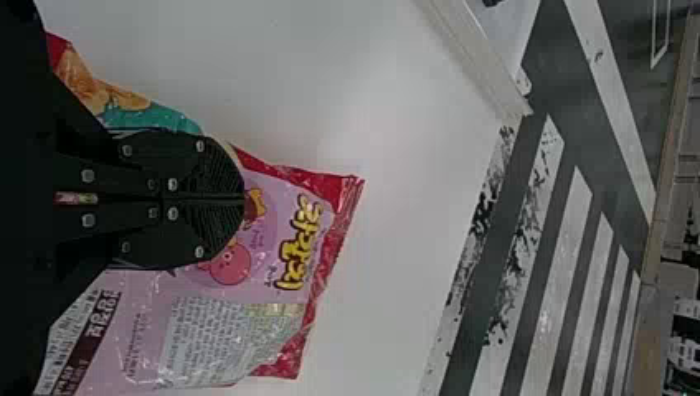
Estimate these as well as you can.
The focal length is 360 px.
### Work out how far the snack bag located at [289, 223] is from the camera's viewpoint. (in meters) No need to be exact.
Maybe 0.26 m.

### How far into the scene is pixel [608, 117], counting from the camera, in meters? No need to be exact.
About 3.46 m.

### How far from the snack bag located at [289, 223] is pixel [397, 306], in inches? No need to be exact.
Estimated: 9 in.

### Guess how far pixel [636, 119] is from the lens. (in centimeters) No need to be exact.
It's 423 cm away.

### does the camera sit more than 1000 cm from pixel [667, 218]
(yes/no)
no

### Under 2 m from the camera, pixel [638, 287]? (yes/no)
no

